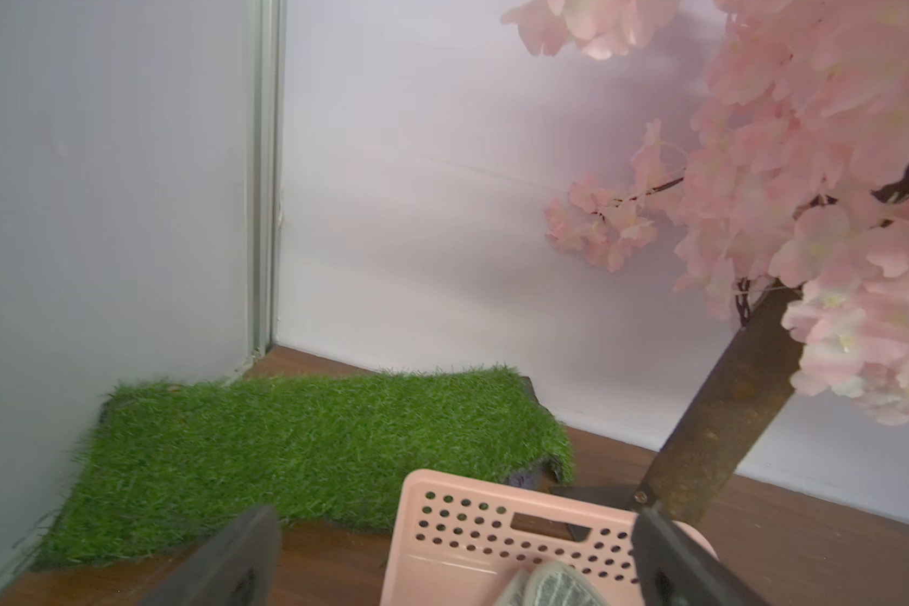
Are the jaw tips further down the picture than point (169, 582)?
no
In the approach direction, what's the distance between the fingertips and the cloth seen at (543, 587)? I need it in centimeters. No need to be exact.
10
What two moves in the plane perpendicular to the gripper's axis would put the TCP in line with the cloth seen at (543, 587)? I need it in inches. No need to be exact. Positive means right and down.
+3, +9
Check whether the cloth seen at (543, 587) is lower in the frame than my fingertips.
yes
